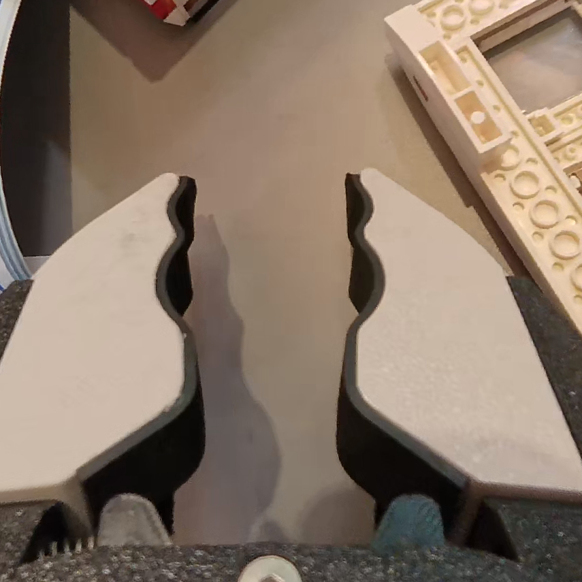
- How far is the surface at (99, 169) away from the surface at (559, 433)? A rough figure will do. Say it as you would aloud.
- Fifteen centimetres.
- the depth at the surface at (306, 146)? A rough figure will do. Say it as you would aloud.
- Fifteen centimetres.
- Is the surface at (497, 224) nearer to the point the photo was taken from than the surface at (99, 169)? Yes or no?
- Yes.
- Determine whether the surface at (291, 303) is located at a distance greater than 30 centimetres from the camera. Yes or no?
- No.
- Is it the surface at (559, 433) or the surface at (220, 69) that's farther from the camera?
- The surface at (220, 69).
- Give me the depth of the surface at (74, 580). A rough figure will do. Say it as you would aloud.
- Five centimetres.
- Estimate the real-world distance between the surface at (306, 146) and the surface at (497, 224). A rough figure will do. Say it as you would aloud.
- Six centimetres.
